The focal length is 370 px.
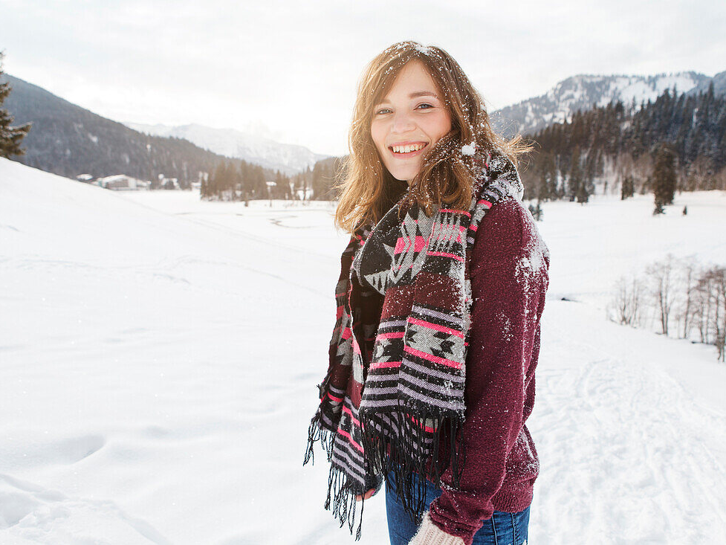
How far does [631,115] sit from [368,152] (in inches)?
3992

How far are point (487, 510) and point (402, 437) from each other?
30 cm

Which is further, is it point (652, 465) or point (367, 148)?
point (652, 465)

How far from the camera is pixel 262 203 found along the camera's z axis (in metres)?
76.1

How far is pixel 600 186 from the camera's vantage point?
69.6 metres

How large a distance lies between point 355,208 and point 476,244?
0.83m

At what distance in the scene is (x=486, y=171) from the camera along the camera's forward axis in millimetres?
1161

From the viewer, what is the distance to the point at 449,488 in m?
1.02

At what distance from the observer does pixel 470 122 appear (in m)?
1.30

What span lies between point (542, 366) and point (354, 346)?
6.23m

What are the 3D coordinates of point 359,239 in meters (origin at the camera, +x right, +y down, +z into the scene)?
(-0.02, -0.15, 1.69)

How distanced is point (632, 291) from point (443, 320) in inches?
1220

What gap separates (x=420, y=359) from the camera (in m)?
1.07

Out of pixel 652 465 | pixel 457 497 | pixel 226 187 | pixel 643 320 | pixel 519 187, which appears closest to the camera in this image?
pixel 457 497

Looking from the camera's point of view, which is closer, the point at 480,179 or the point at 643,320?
the point at 480,179

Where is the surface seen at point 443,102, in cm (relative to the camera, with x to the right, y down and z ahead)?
(28, -60, 130)

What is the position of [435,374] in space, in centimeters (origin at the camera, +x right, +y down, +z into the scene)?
(21, 29, 104)

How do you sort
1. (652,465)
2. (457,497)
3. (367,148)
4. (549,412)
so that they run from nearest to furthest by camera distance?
(457,497)
(367,148)
(652,465)
(549,412)

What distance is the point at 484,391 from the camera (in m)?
0.99

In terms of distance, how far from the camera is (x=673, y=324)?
2617 cm

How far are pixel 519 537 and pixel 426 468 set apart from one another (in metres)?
0.40

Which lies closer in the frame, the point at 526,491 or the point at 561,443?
the point at 526,491

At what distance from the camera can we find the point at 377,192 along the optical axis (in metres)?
1.71
